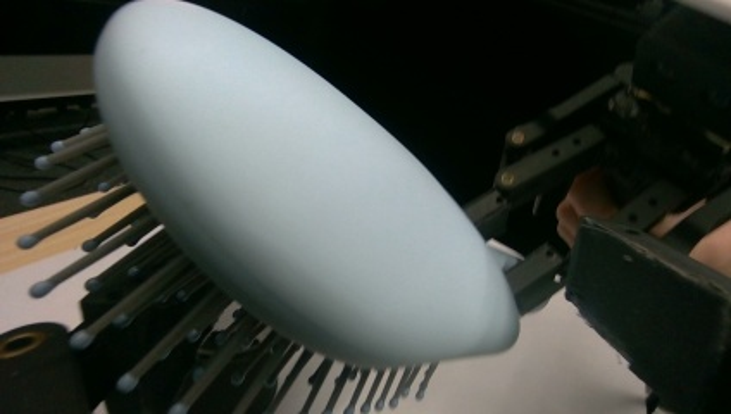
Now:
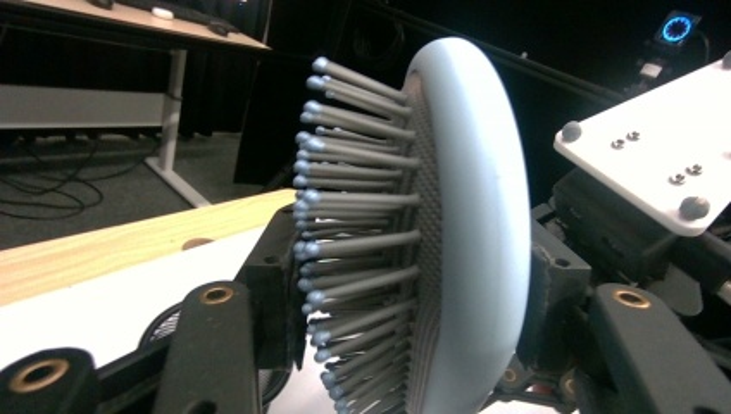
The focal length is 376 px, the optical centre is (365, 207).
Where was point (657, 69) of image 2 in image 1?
out of view
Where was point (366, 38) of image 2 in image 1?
out of view
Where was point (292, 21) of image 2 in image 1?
out of view
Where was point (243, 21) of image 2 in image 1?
out of view
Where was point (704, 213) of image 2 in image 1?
out of view
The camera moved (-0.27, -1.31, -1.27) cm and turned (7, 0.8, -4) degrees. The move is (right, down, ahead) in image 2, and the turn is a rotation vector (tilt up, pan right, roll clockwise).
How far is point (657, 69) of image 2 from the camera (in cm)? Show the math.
Same point in image 1: out of view, so can't triangulate
Estimated depth ≈ 97.5 cm
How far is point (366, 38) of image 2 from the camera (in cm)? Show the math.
Same point in image 1: out of view, so can't triangulate
Estimated depth ≈ 146.2 cm
